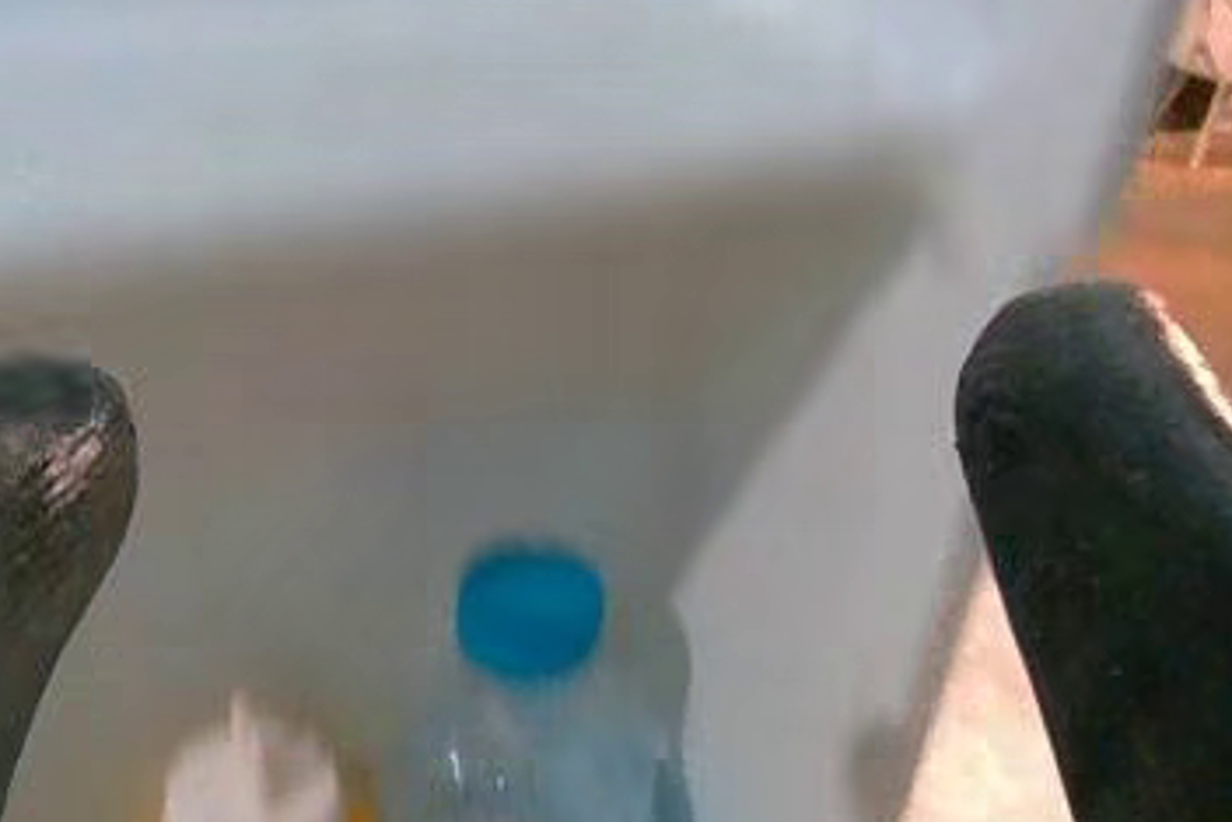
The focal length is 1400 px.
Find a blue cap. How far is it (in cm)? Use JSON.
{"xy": [533, 596], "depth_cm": 28.3}
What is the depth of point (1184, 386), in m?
0.081
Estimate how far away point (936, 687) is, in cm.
25.3
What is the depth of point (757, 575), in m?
0.281
